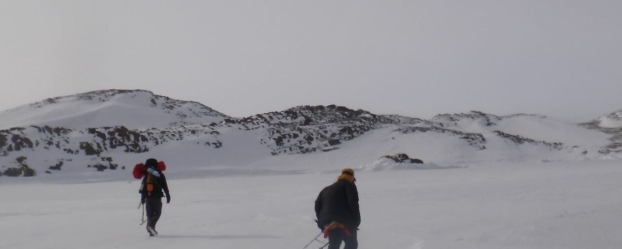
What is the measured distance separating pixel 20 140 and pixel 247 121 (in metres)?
22.3

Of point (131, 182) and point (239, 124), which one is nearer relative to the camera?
point (131, 182)

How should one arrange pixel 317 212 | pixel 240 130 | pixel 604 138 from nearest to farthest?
pixel 317 212 < pixel 240 130 < pixel 604 138

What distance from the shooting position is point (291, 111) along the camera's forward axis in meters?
59.3

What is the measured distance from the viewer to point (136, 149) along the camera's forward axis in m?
39.9

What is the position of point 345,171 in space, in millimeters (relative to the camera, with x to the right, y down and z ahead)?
(449, 617, 6827)

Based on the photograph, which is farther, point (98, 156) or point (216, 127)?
point (216, 127)

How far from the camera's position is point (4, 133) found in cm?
3486

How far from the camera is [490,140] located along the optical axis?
52.4 m

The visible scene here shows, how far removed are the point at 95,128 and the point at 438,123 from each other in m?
52.2

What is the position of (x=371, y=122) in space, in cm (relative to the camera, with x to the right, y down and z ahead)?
(688, -21, 6031)

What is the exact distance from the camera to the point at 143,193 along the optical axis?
420 inches

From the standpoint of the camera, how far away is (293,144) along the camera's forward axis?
153ft

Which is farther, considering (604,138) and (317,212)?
(604,138)

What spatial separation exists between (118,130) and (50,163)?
336 inches

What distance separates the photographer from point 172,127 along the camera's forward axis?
167 feet

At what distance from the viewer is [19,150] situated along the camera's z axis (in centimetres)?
3375

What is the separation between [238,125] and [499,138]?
26416 millimetres

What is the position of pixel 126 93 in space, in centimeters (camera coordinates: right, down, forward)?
(-2443, -409, 6778)

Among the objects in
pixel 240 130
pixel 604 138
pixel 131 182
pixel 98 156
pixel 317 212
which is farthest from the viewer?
pixel 604 138

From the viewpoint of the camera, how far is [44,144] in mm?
35445

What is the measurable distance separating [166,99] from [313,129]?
91.6 feet

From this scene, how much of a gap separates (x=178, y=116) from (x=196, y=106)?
28.8 feet
